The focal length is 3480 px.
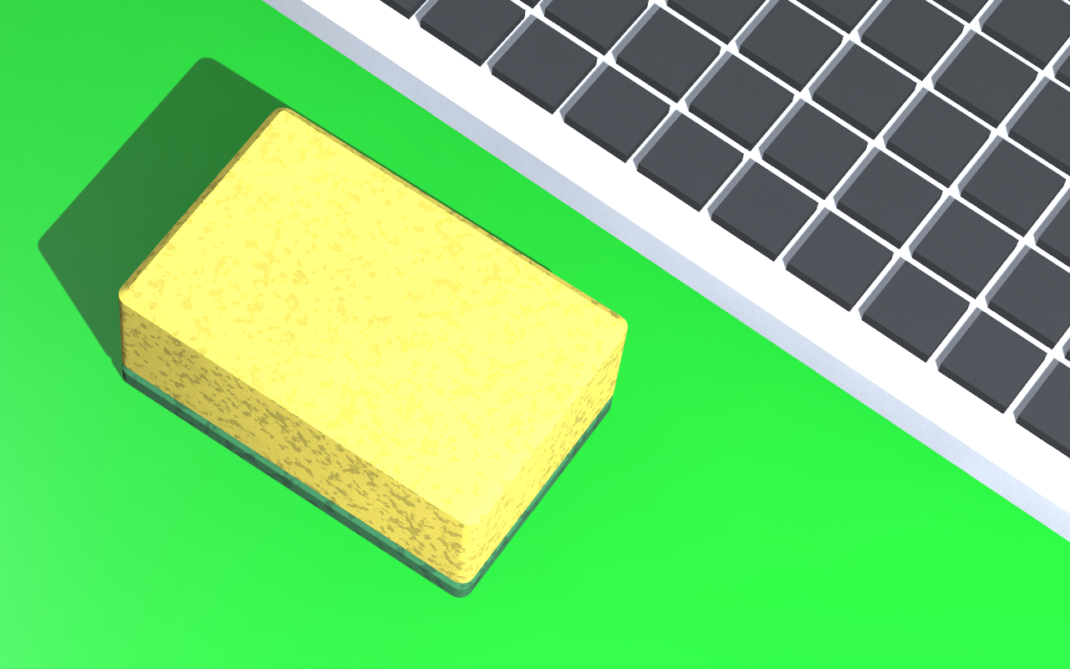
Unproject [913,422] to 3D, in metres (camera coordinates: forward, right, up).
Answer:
(0.714, 0.078, -0.018)

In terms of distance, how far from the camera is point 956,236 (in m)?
0.72

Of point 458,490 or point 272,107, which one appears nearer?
point 458,490

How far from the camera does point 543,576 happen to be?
0.70 m

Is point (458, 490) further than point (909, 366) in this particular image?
No

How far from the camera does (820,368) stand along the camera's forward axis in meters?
0.72

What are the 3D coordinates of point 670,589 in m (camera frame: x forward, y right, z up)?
(0.699, 0.027, -0.051)

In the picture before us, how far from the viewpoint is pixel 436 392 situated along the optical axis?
675mm

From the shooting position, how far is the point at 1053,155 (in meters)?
0.74

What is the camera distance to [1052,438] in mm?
703

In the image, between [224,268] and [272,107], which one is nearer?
[224,268]

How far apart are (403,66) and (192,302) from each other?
8.7 cm

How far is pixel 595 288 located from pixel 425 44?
64 millimetres

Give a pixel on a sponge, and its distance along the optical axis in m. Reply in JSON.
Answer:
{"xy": [369, 349], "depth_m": 0.678}

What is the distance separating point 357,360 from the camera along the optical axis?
67.6 centimetres

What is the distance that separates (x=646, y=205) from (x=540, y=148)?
26 mm

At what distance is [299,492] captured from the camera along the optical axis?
2.297ft

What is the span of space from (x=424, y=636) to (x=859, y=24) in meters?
0.17
